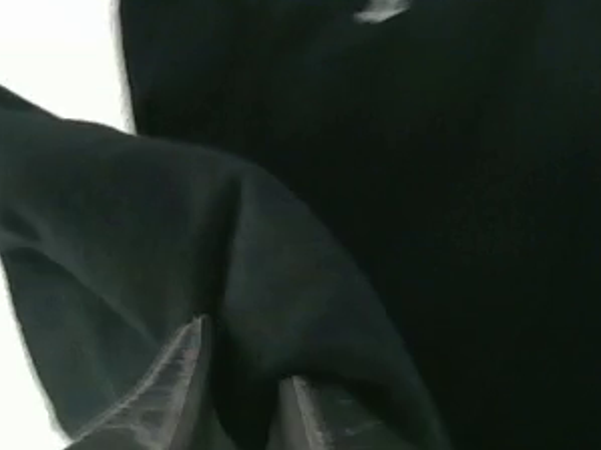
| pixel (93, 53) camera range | 405 mm |
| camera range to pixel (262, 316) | 136 mm |
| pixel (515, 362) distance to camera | 208 mm |
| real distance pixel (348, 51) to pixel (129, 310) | 124 mm |
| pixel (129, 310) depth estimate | 168 mm |
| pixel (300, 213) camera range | 157 mm |
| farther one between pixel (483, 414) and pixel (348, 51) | pixel (348, 51) |
